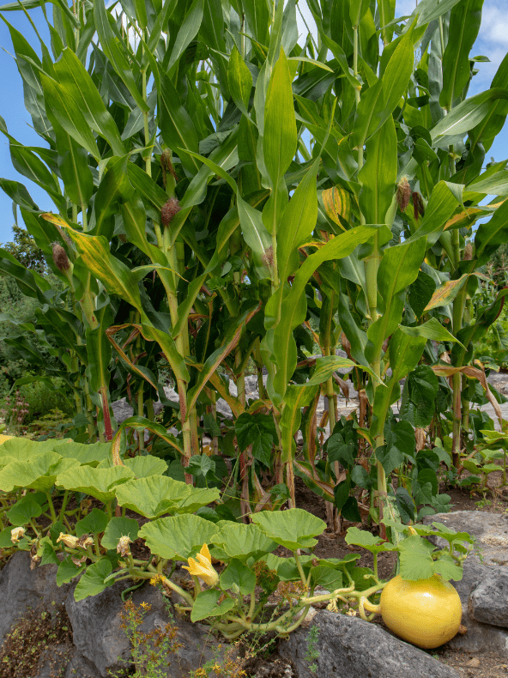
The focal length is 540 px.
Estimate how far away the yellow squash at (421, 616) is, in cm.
135.1
